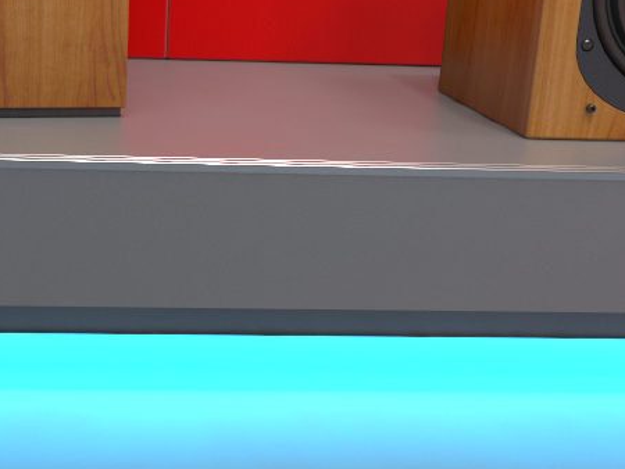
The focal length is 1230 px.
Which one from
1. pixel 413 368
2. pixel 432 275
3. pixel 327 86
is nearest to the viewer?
pixel 432 275

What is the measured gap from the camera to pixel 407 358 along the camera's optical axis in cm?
146

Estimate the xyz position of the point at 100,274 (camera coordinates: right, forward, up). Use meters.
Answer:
(-0.21, 1.23, -0.04)

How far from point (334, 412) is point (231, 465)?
0.57 feet

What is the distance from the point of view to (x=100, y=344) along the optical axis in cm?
142

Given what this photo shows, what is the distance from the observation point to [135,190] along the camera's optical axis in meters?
1.22

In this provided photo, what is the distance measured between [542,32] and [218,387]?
0.54 meters

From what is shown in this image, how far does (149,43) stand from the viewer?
1.96m

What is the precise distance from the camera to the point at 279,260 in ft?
4.16

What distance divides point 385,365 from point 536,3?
0.45m

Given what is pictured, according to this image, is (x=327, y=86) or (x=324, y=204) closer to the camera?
(x=324, y=204)

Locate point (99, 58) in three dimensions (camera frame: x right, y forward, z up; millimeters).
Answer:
(-248, 1425, 205)

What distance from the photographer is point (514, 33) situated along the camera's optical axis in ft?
4.98

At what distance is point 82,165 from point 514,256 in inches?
18.0

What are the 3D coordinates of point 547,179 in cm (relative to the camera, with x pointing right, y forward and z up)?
(24, 130, 6)

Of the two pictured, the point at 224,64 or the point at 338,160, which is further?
the point at 224,64

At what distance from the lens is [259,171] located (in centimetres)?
124

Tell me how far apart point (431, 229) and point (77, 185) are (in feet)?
1.20

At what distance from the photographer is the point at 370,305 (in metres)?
1.30

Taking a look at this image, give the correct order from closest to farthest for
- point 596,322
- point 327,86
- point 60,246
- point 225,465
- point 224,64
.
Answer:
point 225,465 < point 60,246 < point 596,322 < point 327,86 < point 224,64

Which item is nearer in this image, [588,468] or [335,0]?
[588,468]

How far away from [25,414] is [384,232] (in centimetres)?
41

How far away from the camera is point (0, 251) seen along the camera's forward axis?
1207mm
